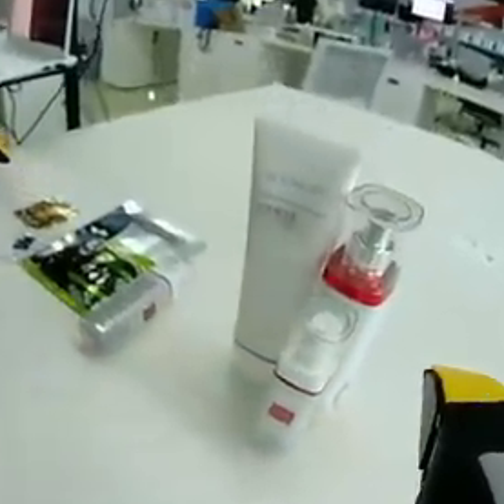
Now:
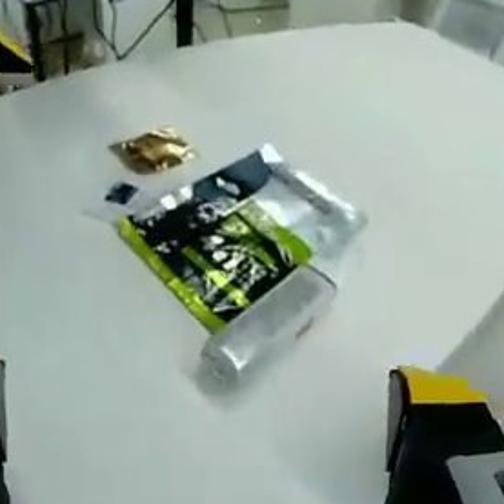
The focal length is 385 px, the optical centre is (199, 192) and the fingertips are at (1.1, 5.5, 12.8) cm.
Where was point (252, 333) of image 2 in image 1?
[110, 313]
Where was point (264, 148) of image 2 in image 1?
[127, 203]
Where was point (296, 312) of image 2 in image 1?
[138, 296]
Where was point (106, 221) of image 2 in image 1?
[14, 261]
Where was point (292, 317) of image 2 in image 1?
[135, 300]
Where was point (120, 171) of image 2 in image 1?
[22, 228]
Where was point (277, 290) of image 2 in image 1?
[126, 286]
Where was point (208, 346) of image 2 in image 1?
[82, 321]
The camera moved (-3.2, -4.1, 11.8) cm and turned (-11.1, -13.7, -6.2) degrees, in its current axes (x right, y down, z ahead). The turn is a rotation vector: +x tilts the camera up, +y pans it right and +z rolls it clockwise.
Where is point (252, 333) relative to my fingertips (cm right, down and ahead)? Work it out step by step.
Match in image 1: (110, 313)
Lens distortion: small
Corrected for the turn = (110, 313) rotated by (11.1, 13.7, 6.2) degrees = (197, 228)
Disparity in y = 228 − 333 = -105 px
Pixels from centre = 228 − 192 = 36 px
Depth = (focal length × move down − pixels from centre × move ahead) / disparity = (385 × (-4.1) − 36 × 11.8) / (-105) = (-1578.5 − 424.8) / (-105) = -2003.3 / (-105) = 19.1 cm
Right of the camera ≈ 2.7 cm
Down from the camera ≈ 7.4 cm
From the fingertips = (right, down, depth) − fingertips = (2.7, 7.4, 19.1) − (1.1, 5.5, 12.8) = (1.6, 1.9, 6.3) cm
Between the fingers? no
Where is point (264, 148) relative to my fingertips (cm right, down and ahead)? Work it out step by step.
Match in image 1: (127, 203)
Lens distortion: small
Corrected for the turn = (127, 203) rotated by (11.1, 13.7, 6.2) degrees = (223, 125)
Disparity in x = 223 − 264 = -41 px
Pixels from centre = 223 − 199 = 24 px
Depth = (focal length × move right − pixels from centre × move ahead) / disparity = (385 × (-3.2) − 24 × 11.8) / (-41) = (-1232 − 283.2) / (-41) = -1515.2 / (-41) = 37.0 cm
Right of the camera = (x − centre x) × depth / focal length = (264 − 199) × 37.0 / 385 = 6.2 cm
Down from the camera = (y − centre y) × depth / focal length = (148 − 192) × 37.0 / 385 = -4.2 cm
From the fingertips = (right, down, depth) − fingertips = (6.2, -4.2, 37.0) − (1.1, 5.5, 12.8) = (5.1, -9.7, 24.2) cm
Between the fingers? no
